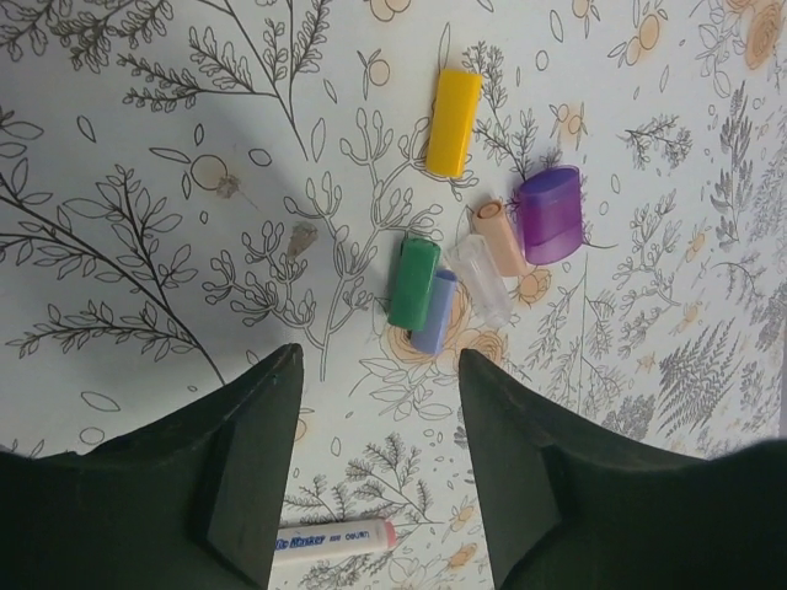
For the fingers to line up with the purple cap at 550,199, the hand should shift 6.1 centimetres to the right.
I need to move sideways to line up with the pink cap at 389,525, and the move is 0.4 centimetres to the right.
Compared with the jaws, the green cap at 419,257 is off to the right.
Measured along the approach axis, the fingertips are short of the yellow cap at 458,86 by 5.6 centimetres.
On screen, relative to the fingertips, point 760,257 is higher.
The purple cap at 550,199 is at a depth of 17.5 centimetres.
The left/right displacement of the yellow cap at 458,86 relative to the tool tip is 2.3 centimetres to the right.
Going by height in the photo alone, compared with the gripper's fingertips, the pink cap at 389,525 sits lower.
